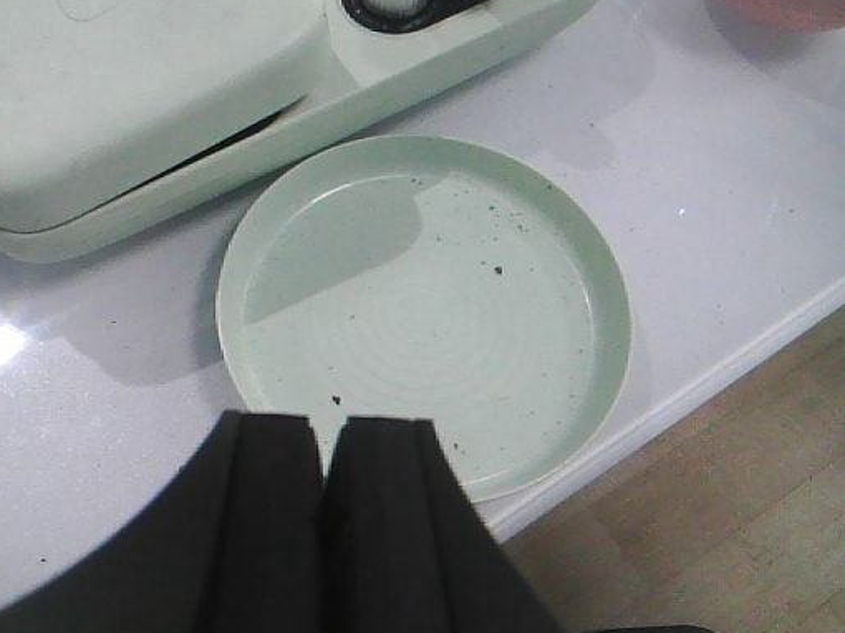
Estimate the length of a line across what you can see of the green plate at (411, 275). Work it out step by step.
Real size: about 18.4 cm
Opposite edges: (227, 251), (625, 365)
Size in pixels = sqrt((625 - 227)^2 + (365 - 251)^2) = 414 px
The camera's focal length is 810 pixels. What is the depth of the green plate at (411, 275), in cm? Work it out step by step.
Distance = focal length * real size / size in pixels = 810 * 18.4 / 414 = 36.0 cm
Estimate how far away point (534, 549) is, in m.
1.074
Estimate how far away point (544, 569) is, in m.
1.063
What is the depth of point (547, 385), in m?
0.362
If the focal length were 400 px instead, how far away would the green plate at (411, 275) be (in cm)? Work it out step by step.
Distance = focal length * real size / size in pixels = 400 * 18.4 / 414 = 17.8 cm
